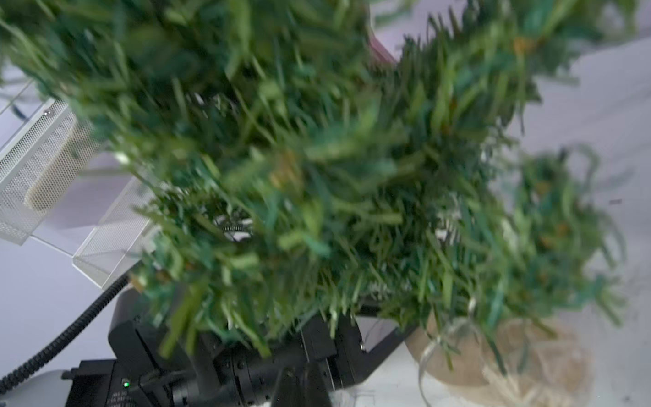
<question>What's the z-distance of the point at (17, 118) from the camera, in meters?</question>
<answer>~0.456 m</answer>
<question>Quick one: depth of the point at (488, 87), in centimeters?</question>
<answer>~9.2 cm</answer>
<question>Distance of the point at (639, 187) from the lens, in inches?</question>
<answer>~10.6 in</answer>
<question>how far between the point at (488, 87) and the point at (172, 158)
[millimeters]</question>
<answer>~89 mm</answer>
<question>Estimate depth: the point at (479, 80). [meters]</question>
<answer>~0.091 m</answer>
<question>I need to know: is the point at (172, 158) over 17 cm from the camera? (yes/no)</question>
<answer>no</answer>
